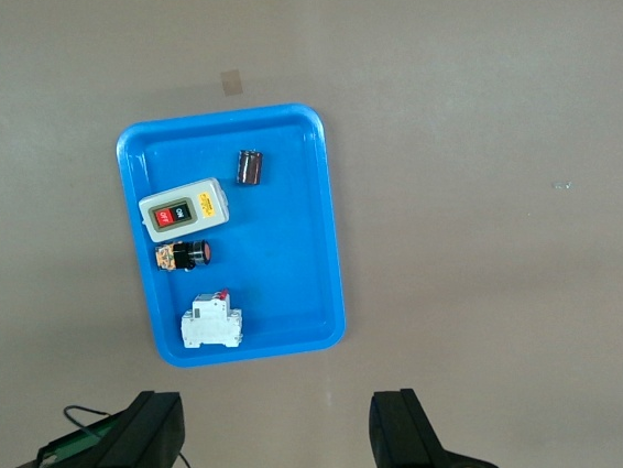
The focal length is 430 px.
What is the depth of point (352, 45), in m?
0.548
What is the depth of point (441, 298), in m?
0.624
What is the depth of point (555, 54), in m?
0.562
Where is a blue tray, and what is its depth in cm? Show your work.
Pixel: (274, 252)
Edge pixels: (216, 114), (247, 358)
Size in the image = √((247 - 216)² + (358 - 114)²) = 246 px
True size ≈ 32.6 cm
Distance from the camera = focal length · true size / size in the image = 430 · 32.6 / 246 = 57.0 cm
